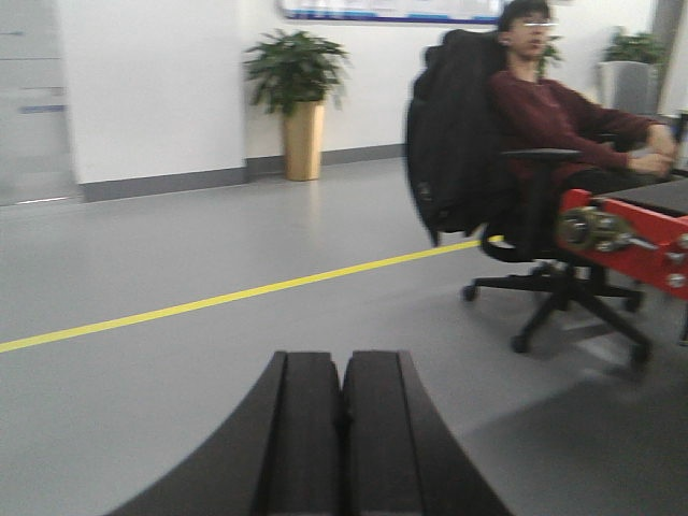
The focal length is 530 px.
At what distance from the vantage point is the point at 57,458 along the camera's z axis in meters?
1.310

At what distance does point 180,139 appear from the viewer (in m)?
3.343

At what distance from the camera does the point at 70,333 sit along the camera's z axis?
72.10 inches

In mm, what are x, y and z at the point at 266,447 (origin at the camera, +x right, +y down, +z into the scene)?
(-11, 35, 89)

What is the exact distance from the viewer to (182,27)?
3.142 m

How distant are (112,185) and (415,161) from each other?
2.142 meters

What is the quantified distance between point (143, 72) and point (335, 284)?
1899mm

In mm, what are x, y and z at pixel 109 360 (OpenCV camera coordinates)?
(-701, 396, 1689)

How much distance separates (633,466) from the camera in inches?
52.04

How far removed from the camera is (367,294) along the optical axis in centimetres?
213.4

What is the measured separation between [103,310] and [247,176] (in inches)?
67.07

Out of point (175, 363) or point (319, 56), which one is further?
point (319, 56)

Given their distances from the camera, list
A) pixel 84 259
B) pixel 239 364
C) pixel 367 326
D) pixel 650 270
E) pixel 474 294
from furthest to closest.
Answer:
pixel 84 259
pixel 474 294
pixel 367 326
pixel 239 364
pixel 650 270

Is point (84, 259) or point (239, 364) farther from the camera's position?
point (84, 259)

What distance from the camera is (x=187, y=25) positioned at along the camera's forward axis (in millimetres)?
3144

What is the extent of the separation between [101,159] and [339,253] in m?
1.731

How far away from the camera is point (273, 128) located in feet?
11.264

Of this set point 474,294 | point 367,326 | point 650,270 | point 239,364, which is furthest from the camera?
point 474,294

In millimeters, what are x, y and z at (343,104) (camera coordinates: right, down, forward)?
(75, -844, 3458)

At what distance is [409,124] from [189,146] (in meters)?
1.857

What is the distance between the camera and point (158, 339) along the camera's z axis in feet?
5.910

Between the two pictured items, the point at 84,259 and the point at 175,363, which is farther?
the point at 84,259

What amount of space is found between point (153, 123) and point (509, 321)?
2.410 metres
